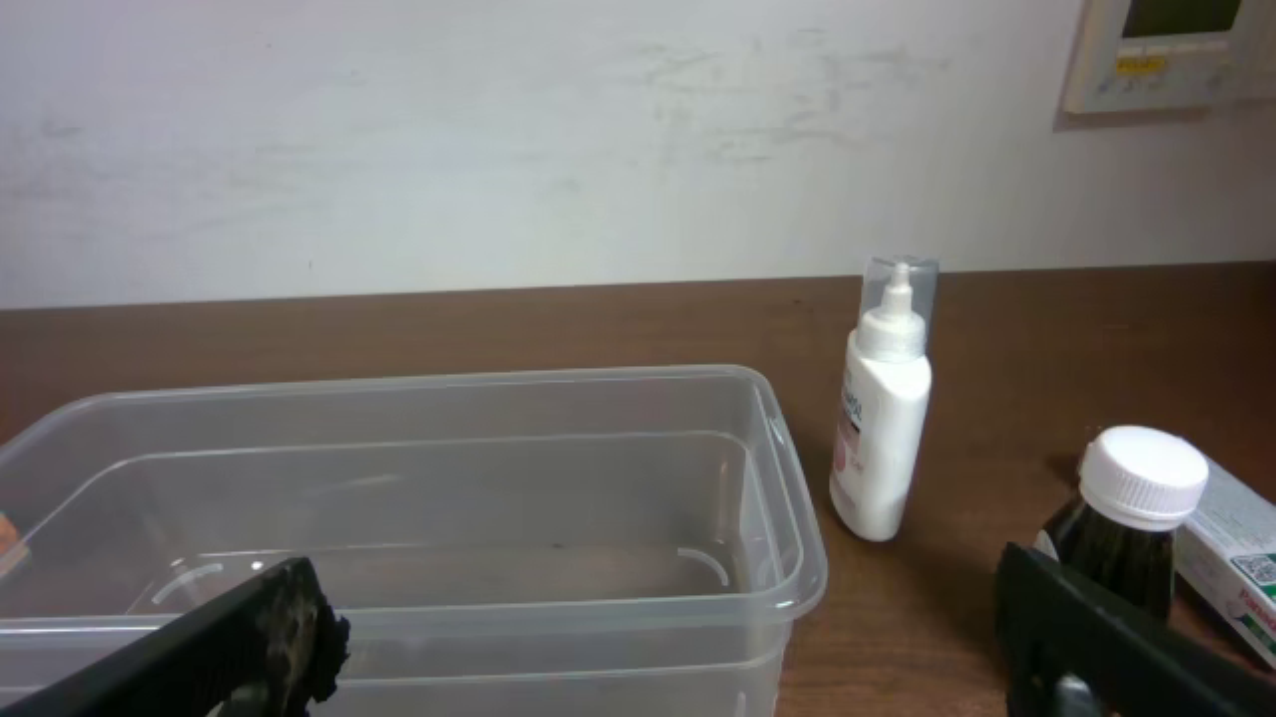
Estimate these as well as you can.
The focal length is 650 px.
<question>If tape were laid horizontally from the left edge of the picture, which would it reach only using more tape, the dark bottle seen at x=1127, y=528 or the pump bottle seen at x=884, y=431?</question>
<answer>the dark bottle</answer>
<question>After rotating the image a quarter turn to the right, would the pump bottle seen at x=884, y=431 sit above or below the dark bottle seen at x=1127, y=528?</question>
<answer>above</answer>
